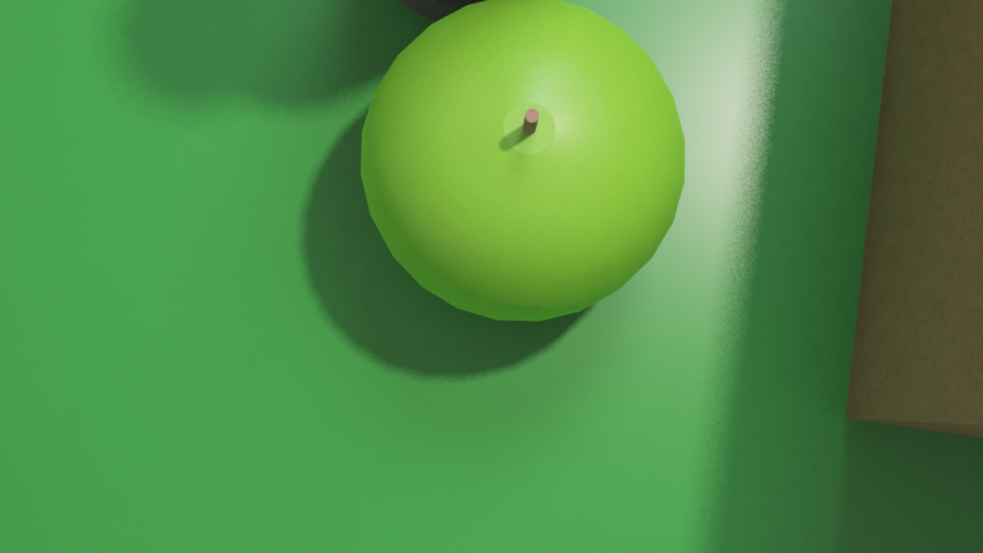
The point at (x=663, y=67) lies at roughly 29 cm from the camera.
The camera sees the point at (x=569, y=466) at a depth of 28 cm.
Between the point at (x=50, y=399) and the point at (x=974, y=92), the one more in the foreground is the point at (x=974, y=92).
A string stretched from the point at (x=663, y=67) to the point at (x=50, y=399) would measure 16 cm.
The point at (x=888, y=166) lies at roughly 28 cm from the camera.
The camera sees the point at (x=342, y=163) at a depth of 28 cm.
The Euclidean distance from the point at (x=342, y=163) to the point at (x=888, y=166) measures 12 cm.
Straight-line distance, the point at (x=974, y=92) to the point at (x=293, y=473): 16 cm.
